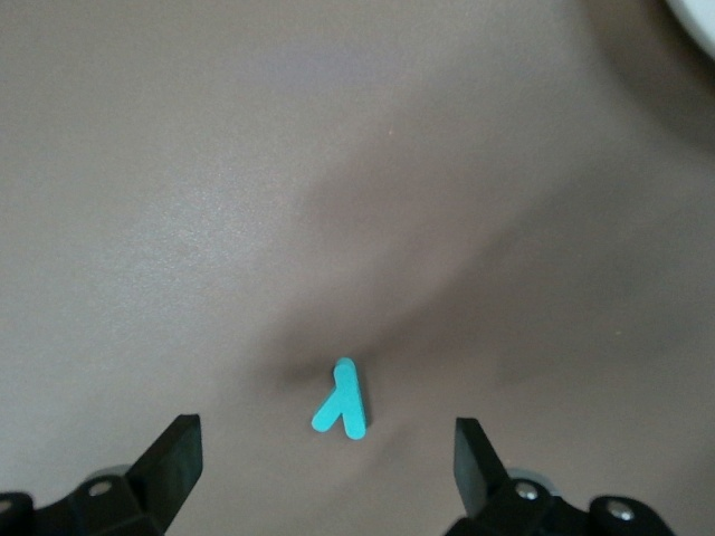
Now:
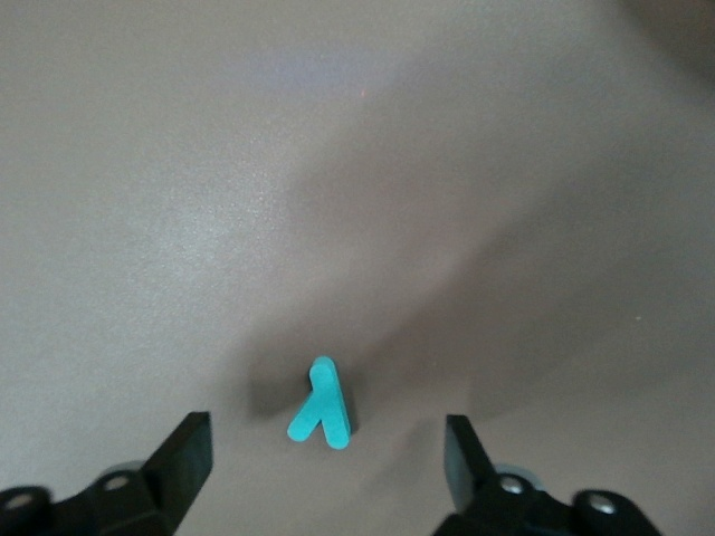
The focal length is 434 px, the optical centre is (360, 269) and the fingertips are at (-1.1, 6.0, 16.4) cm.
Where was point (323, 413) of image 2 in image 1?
[344, 408]
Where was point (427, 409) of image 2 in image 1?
[435, 401]
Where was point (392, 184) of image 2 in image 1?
[401, 192]
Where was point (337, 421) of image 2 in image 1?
[355, 415]
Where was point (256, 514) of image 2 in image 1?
[278, 497]
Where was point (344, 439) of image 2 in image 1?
[361, 431]
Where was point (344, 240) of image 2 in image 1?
[355, 244]
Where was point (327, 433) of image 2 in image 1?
[347, 425]
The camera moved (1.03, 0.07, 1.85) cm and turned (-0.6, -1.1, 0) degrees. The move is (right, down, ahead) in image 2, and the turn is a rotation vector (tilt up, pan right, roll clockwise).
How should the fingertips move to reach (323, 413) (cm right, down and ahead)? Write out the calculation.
Same point in image 1: (344, 408)
Lens distortion: small
Without the rotation = (344, 408) rotated by (0.6, 1.1, 0) degrees = (352, 403)
Disparity in x = 352 - 323 = 29 px
Pixels from centre = 352 - 360 = -8 px
Depth = (focal length × move right - pixels from centre × move ahead) / disparity = (434 × 1.03 - (-8) × 1.85) / 29 = (447.02 - (-14.8)) / 29 = 461.82 / 29 = 15.9 cm
Right of the camera = (x - centre x) × depth / focal length = (323 - 360) × 15.9 / 434 = -1.4 cm
Down from the camera = (y - centre y) × depth / focal length = (413 - 269) × 15.9 / 434 = 5.3 cm
From the fingertips = (right, down, depth) - fingertips = (-1.4, 5.3, 15.9) - (-1.1, 6.0, 16.4) = (-0.3, -0.7, -0.5) cm
Between the fingers? yes
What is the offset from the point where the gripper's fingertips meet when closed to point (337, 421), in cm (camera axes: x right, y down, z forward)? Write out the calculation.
Same point in image 1: (355, 415)
Lens distortion: small
Without the rotation = (355, 415) rotated by (0.6, 1.1, 0) degrees = (363, 410)
Disparity in x = 363 - 337 = 26 px
Pixels from centre = 363 - 360 = 3 px
Depth = (focal length × move right - pixels from centre × move ahead) / disparity = (434 × 1.03 - 3 × 1.85) / 26 = (447.02 - 5.55) / 26 = 441.47 / 26 = 17.0 cm
Right of the camera = (x - centre x) × depth / focal length = (337 - 360) × 17.0 / 434 = -0.9 cm
Down from the camera = (y - centre y) × depth / focal length = (421 - 269) × 17.0 / 434 = 6.0 cm
From the fingertips = (right, down, depth) - fingertips = (-0.9, 6.0, 17.0) - (-1.1, 6.0, 16.4) = (0.2, 0.0, 0.6) cm
Between the fingers? maybe
